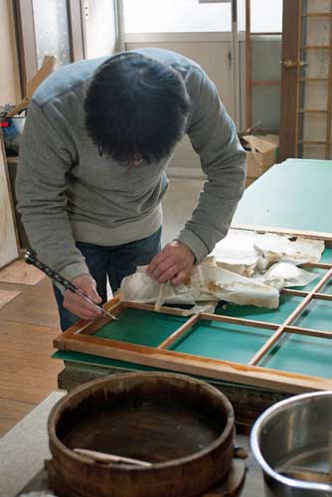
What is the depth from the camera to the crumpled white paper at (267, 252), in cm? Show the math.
Edges: (214, 248), (319, 262)
Physical size parallel to the image plane ~ 30.5 cm
Size in pixels = sqrt((319 - 214)**2 + (262 - 248)**2) = 106 px
Focal length ~ 650 px
Depth = focal length * physical size / size in pixels = 650 * 30.5 / 106 = 187.0 cm
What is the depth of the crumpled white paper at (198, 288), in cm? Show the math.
Edges: (120, 286), (280, 292)
Physical size parallel to the image plane ~ 39.2 cm
Size in pixels = sqrt((280 - 120)**2 + (292 - 286)**2) = 160 px
Depth = focal length * physical size / size in pixels = 650 * 39.2 / 160 = 159.3 cm
